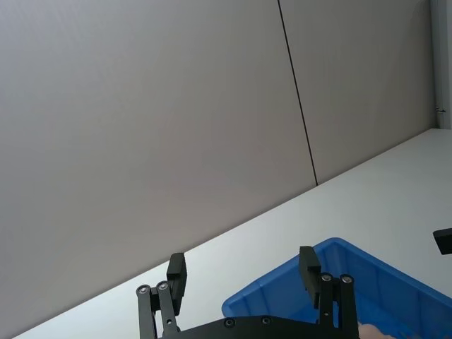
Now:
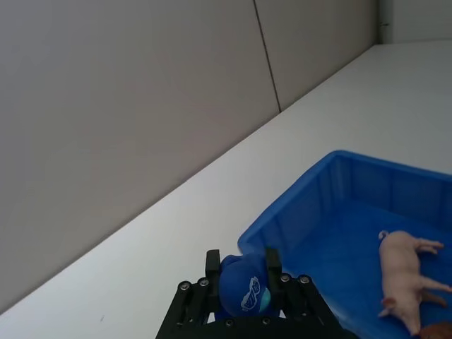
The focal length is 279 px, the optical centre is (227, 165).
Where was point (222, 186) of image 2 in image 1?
[242, 248]
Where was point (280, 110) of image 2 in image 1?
[317, 184]
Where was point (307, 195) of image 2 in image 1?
[298, 275]
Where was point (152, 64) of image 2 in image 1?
[199, 138]
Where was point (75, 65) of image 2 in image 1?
[140, 136]
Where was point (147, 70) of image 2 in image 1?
[194, 143]
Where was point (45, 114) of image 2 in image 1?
[112, 170]
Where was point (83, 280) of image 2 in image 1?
[111, 307]
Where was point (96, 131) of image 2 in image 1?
[146, 186]
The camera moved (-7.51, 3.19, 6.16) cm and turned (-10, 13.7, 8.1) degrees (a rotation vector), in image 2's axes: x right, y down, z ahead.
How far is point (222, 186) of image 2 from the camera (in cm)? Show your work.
In image 1: (242, 248)
Lens distortion: small
Corrected for the turn = (242, 248) rotated by (10, -13.7, -8.1) degrees = (183, 200)
Shift in x = 183 − 222 = -39 px
Pixels from centre = 183 − 227 = -44 px
Depth = (focal length × move right − pixels from centre × move ahead) / shift = (279 × (-7.51) − (-44) × 6.16) / (-39) = (-2095.29 − (-271.04)) / (-39) = -1824.25 / (-39) = 46.8 cm
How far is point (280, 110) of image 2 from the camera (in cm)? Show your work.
In image 1: (317, 184)
Lens distortion: small
Corrected for the turn = (317, 184) rotated by (10, -13.7, -8.1) degrees = (246, 128)
Shift in x = 246 − 280 = -34 px
Pixels from centre = 246 − 227 = 19 px
Depth = (focal length × move right − pixels from centre × move ahead) / shift = (279 × (-7.51) − 19 × 6.16) / (-34) = (-2095.29 − 117.04) / (-34) = -2212.33 / (-34) = 65.1 cm
